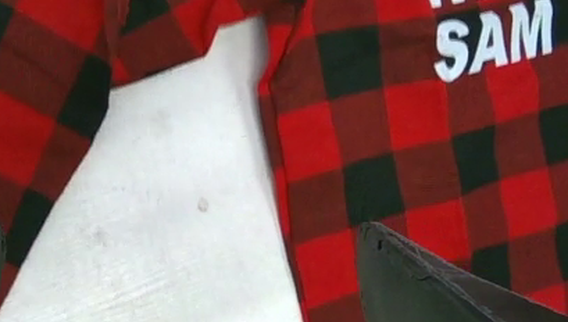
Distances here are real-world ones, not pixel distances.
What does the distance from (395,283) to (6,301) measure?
229mm

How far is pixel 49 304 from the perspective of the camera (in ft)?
0.95

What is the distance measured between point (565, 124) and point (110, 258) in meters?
0.31

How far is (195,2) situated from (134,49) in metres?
0.04

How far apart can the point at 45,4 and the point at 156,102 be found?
74 mm

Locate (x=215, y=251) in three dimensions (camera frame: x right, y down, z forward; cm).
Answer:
(-3.8, 5.0, 32.9)

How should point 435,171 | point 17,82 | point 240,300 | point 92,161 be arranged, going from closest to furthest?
point 17,82 → point 92,161 → point 240,300 → point 435,171

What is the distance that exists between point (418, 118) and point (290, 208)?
98mm

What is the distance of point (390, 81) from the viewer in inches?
14.38

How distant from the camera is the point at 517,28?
0.40 m

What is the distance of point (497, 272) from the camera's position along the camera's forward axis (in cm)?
41.2

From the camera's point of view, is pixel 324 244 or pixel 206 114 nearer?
pixel 206 114

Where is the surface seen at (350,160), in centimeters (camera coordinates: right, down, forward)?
(3.7, 0.0, 35.9)

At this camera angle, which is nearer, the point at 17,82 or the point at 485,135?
the point at 17,82

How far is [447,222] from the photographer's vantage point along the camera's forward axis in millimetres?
391

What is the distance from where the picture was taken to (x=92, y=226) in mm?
298

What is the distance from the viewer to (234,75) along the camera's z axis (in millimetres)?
327

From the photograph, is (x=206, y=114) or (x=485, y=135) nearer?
(x=206, y=114)

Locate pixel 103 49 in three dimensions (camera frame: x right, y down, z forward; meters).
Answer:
(-0.088, -0.054, 0.284)

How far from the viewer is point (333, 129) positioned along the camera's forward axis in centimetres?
35.3

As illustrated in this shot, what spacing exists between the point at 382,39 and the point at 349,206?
0.10m

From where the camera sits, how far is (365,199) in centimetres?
36.4

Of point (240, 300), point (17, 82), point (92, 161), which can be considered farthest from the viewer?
point (240, 300)
